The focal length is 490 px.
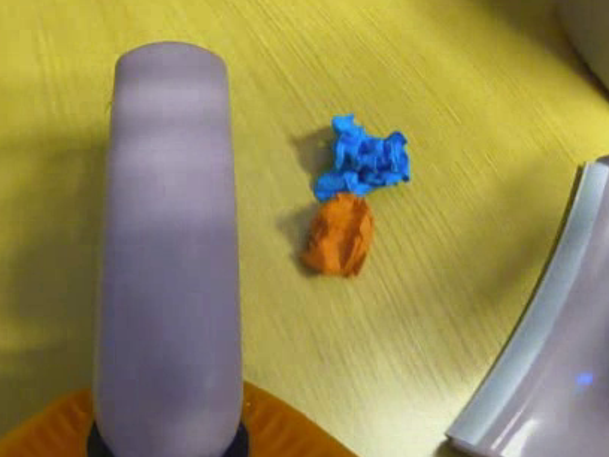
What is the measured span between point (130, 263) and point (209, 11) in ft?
0.681

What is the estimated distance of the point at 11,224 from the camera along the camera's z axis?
18.0 cm

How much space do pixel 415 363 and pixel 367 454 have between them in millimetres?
48

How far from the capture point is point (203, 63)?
13.8 cm

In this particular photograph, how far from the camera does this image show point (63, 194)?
0.623 ft

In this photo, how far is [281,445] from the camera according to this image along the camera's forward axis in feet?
0.357

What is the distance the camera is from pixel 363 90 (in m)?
0.248

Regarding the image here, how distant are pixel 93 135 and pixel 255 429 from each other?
16.7 centimetres

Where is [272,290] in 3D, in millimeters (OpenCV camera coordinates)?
(-13, 29, 198)

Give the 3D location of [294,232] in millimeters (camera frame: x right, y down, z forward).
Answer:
(-4, 2, 209)

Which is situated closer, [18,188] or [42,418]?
[42,418]

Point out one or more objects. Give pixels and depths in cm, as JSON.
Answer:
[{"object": "blue scrap", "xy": [361, 159], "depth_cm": 21.0}, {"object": "broom", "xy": [167, 221], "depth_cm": 11.6}]

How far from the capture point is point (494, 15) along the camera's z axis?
1.007 ft

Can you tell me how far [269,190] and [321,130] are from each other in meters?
0.046

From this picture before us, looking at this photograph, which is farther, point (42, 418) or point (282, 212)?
point (282, 212)

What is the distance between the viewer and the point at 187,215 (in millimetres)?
118

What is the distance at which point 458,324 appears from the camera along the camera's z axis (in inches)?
8.33

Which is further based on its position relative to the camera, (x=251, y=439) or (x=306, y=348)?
(x=306, y=348)
